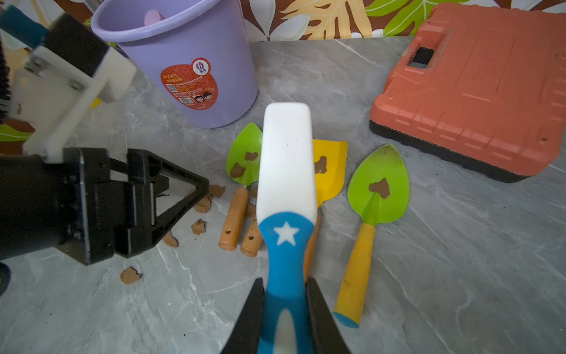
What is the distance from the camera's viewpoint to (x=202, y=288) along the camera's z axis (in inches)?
9.95

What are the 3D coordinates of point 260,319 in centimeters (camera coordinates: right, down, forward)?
(-0.8, 4.9, 7.3)

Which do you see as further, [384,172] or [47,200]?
[384,172]

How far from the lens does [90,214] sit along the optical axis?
116 mm

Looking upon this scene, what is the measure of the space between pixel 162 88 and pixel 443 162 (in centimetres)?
41.9

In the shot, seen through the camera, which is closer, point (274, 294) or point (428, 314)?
point (274, 294)

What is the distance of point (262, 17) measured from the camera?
48.9 centimetres

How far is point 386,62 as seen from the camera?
1.267ft

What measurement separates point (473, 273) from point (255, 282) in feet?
0.831

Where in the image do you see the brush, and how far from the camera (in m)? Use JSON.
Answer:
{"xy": [286, 159], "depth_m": 0.124}

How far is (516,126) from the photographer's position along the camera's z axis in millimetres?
217

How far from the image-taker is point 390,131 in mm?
286

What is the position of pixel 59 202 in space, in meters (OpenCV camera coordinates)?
(-0.135, 0.015, 0.120)

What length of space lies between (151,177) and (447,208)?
322mm

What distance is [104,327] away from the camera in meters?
0.252

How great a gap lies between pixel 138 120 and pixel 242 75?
0.281 meters

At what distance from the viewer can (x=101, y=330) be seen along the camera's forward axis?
25.1 centimetres

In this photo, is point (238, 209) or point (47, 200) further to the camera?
point (238, 209)

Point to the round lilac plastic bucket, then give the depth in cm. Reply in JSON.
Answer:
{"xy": [184, 45], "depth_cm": 24.4}
